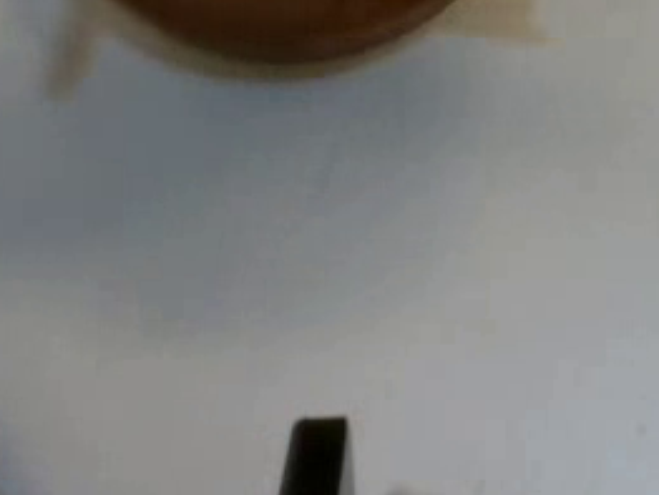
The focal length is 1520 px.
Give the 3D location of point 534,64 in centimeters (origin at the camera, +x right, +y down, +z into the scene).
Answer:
(5.7, -5.1, 41.6)

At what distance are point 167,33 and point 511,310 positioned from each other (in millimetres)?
124

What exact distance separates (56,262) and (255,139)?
0.205ft

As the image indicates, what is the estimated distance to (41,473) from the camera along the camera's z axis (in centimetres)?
39.4

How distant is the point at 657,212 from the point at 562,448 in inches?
2.70

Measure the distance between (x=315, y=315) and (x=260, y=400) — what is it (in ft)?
0.087

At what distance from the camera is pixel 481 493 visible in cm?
38.4

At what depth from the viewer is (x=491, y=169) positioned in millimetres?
408

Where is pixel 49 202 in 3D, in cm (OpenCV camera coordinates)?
(-7.6, -1.2, 41.5)

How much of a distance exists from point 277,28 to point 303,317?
83 millimetres

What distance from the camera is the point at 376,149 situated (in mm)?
413

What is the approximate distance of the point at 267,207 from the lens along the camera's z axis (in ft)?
1.346

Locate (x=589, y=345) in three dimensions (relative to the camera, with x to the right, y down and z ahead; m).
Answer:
(0.067, 0.026, 0.392)

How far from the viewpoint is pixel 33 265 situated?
410mm

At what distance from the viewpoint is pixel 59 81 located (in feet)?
1.396

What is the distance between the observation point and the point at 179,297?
0.404 meters

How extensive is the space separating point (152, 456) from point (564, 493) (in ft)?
0.345

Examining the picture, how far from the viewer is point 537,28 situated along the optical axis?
419 mm
